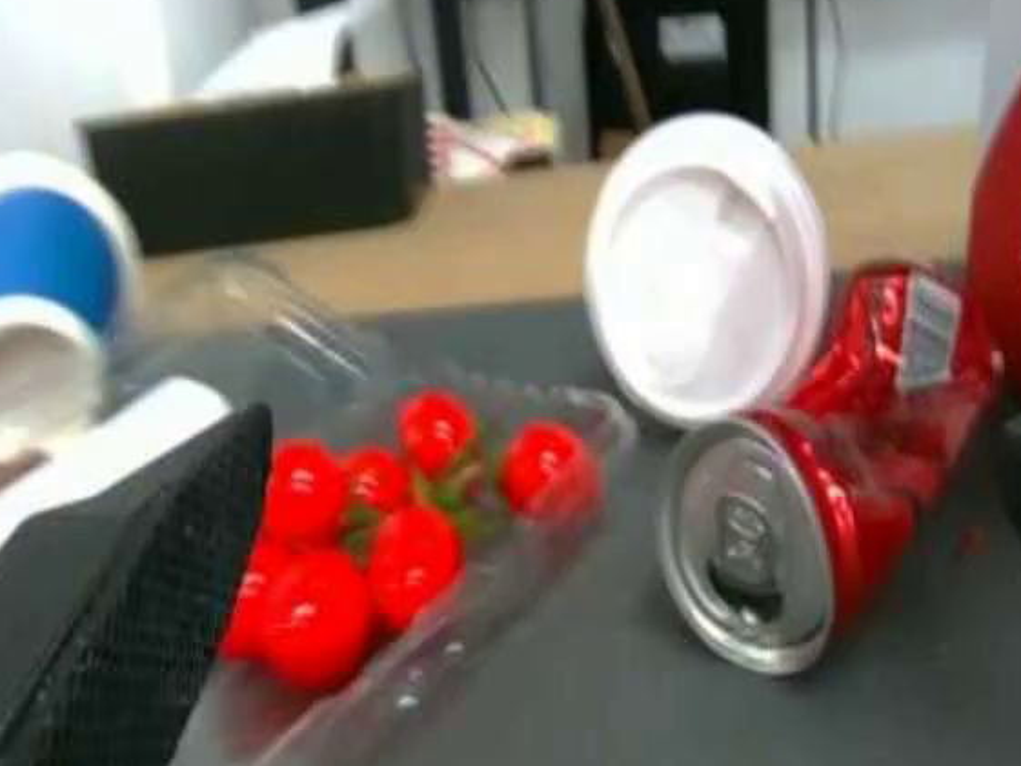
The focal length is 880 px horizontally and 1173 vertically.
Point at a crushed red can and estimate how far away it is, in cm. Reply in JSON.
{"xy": [792, 501], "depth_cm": 21.8}
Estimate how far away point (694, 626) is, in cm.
24.7
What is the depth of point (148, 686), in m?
0.092
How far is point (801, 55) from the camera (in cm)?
255.2
